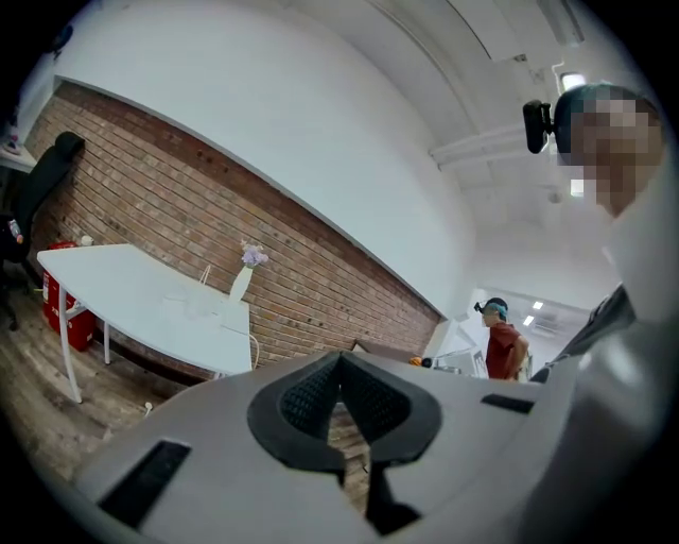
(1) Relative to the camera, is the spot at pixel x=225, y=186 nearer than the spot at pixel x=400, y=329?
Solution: yes
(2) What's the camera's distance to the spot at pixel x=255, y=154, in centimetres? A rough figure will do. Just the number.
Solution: 67
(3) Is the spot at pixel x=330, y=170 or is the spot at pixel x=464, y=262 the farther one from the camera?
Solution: spot at pixel x=464, y=262
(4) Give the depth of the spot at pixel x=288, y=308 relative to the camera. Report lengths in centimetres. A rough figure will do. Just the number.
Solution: 104
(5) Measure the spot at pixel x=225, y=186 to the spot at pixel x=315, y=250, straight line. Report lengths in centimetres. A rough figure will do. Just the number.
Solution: 69
